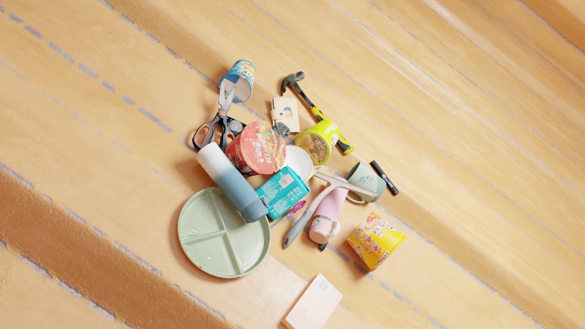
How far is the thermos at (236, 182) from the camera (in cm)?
101.9
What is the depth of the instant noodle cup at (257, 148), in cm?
108.2
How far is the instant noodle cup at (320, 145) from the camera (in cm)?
124.3
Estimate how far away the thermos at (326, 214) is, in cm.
113.8
